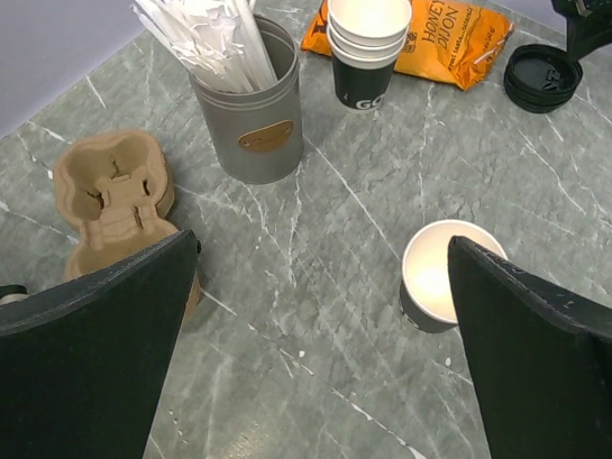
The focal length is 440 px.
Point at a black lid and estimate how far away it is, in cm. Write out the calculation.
Position in the image: (542, 80)
Edge pixels: (508, 65), (572, 91)
Size in pixels = sqrt((572 - 508)^2 + (91 - 65)^2) = 69 px
Physical size ≈ 8.6 cm
Distance = focal length * physical size / size in pixels = 440 * 8.6 / 69 = 54.8 cm
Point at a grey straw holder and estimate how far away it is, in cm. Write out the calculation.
Position in the image: (255, 127)
Edge pixels: (205, 120), (298, 86)
Size in pixels = sqrt((298 - 205)^2 + (120 - 86)^2) = 99 px
Physical size ≈ 9.7 cm
Distance = focal length * physical size / size in pixels = 440 * 9.7 / 99 = 43.1 cm
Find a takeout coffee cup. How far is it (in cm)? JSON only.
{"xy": [425, 291], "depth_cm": 36.6}
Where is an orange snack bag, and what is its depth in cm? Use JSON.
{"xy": [455, 38], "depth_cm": 60.7}
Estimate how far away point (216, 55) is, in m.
0.32
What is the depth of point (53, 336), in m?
0.08
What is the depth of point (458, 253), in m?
0.14
